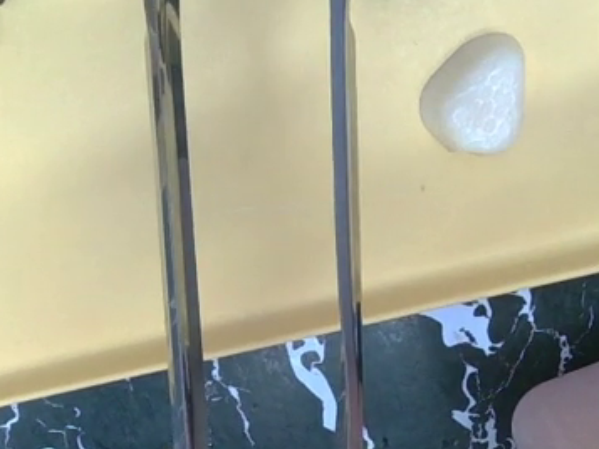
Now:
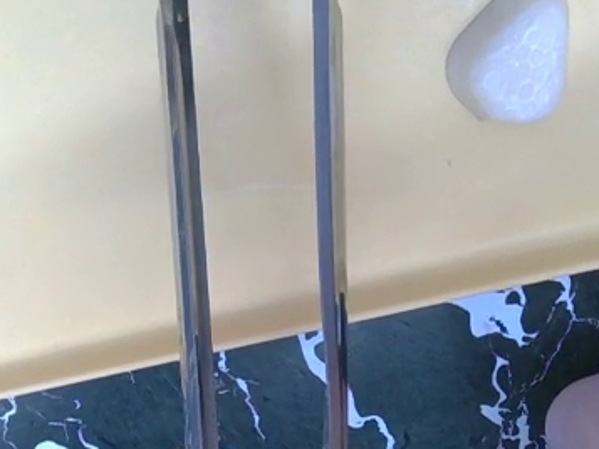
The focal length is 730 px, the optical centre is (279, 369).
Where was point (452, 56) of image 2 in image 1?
[424, 95]
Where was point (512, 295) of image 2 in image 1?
[480, 308]
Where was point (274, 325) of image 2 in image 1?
[265, 334]
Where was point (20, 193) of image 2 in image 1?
[34, 212]
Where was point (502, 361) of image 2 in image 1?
[471, 368]
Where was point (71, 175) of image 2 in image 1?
[81, 196]
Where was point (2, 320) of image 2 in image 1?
[10, 331]
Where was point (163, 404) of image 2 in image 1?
[159, 411]
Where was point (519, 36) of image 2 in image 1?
[483, 78]
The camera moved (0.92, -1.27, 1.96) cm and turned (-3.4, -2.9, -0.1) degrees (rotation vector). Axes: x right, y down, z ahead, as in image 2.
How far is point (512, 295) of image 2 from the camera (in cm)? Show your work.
Match in image 1: (480, 308)
Lens distortion: small
Without the rotation = (480, 308) rotated by (3.4, 2.9, 0.1) degrees = (522, 263)
Disparity in y = 263 - 295 = -32 px
Pixels from centre = 263 - 369 = -106 px
Depth = (focal length · move down - pixels from centre · move ahead) / disparity = (730 · (-1.27) - (-106) · 1.96) / (-32) = (-927.1 - (-207.76)) / (-32) = -719.34 / (-32) = 22.5 cm
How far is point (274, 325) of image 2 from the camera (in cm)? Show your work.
Match in image 1: (265, 334)
Lens distortion: small
Without the rotation = (265, 334) rotated by (3.4, 2.9, 0.1) degrees = (302, 290)
Disparity in y = 290 - 325 = -35 px
Pixels from centre = 290 - 369 = -79 px
Depth = (focal length · move down - pixels from centre · move ahead) / disparity = (730 · (-1.27) - (-79) · 1.96) / (-35) = (-927.1 - (-154.84)) / (-35) = -772.26 / (-35) = 22.1 cm
